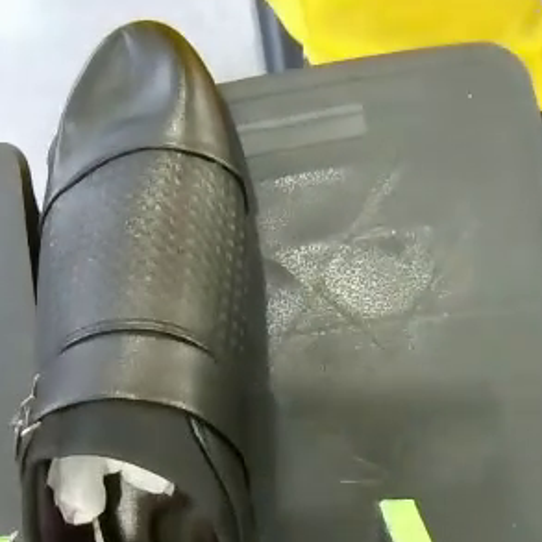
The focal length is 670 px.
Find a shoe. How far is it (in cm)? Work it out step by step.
Pixel: (150, 280)
Edge pixels: (33, 386), (253, 392)
Apparent size = √((253 − 33)² + (392 − 386)²) = 220 px
Physical size ≈ 7.0 cm
Distance = focal length × physical size ÷ apparent size = 670 × 7.0 ÷ 220 = 21.3 cm
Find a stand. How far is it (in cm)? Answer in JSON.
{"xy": [407, 300], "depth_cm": 25.3}
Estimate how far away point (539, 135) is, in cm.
23.7
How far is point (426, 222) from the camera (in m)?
0.251
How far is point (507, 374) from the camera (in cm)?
24.4
